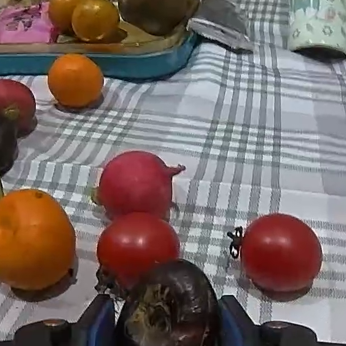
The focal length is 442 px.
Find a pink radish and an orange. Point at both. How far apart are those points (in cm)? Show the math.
Pink radish: at (134, 184), depth ≈ 19.8 cm
Orange: at (29, 238), depth ≈ 16.7 cm
Gap across the image ≈ 4.5 cm
Depth gap = 19.8 - 16.7 = 3.1 cm
Total distance = √(gap across the image² + depth gap²) = √(4.5² + 3.1²) = 5.5 cm
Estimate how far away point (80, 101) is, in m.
0.301
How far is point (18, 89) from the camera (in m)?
0.267
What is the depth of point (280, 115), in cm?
30.3
